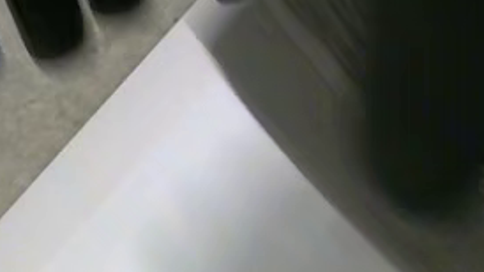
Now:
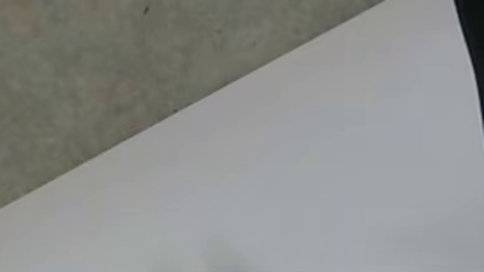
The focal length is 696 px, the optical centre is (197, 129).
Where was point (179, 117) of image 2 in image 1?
[184, 22]
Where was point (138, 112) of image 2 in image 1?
[132, 35]
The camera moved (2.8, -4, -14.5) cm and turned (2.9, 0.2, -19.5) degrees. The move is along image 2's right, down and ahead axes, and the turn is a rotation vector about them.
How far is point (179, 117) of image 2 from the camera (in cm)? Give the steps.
Match in image 1: (184, 22)
Lens distortion: small
Corrected for the turn = (184, 22) rotated by (-2.9, -0.2, 19.5) degrees = (212, 59)
Disparity in y = 59 − 117 = -58 px
Pixels from centre = 59 − 129 = -70 px
Depth = (focal length × move down − pixels from centre × move ahead) ÷ disparity = (696 × (-4) − (-70) × (-14.5)) ÷ (-58) = (-2784 − 1015) ÷ (-58) = -3799 ÷ (-58) = 65.5 cm
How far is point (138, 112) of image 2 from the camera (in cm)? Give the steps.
Match in image 1: (132, 35)
Lens distortion: small
Corrected for the turn = (132, 35) rotated by (-2.9, -0.2, 19.5) degrees = (159, 53)
Disparity in y = 53 − 112 = -59 px
Pixels from centre = 53 − 129 = -76 px
Depth = (focal length × move down − pixels from centre × move ahead) ÷ disparity = (696 × (-4) − (-76) × (-14.5)) ÷ (-59) = (-2784 − 1102) ÷ (-59) = -3886 ÷ (-59) = 65.9 cm
